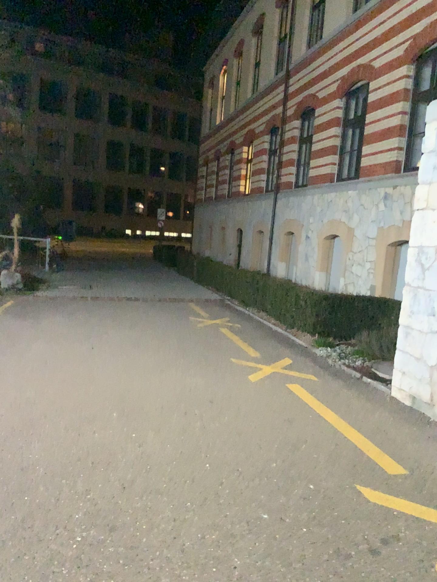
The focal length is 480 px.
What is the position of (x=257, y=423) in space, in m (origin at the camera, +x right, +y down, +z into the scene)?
(0.34, 1.19, 4.18)

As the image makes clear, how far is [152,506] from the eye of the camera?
2.80 meters

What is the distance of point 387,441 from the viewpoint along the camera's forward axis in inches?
154

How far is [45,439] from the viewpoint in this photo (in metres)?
3.62

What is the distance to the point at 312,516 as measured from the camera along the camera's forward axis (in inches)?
109

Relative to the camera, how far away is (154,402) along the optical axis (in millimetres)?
4551

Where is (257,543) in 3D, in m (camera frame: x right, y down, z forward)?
(0.21, 1.35, 2.52)

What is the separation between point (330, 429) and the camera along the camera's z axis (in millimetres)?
4094

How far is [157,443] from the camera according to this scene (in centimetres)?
365

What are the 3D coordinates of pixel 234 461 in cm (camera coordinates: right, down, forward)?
(12, 125, 341)

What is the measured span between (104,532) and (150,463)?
780 millimetres

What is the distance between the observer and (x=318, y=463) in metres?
3.43

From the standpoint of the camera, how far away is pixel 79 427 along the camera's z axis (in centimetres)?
385

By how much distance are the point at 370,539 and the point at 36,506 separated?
1.85m
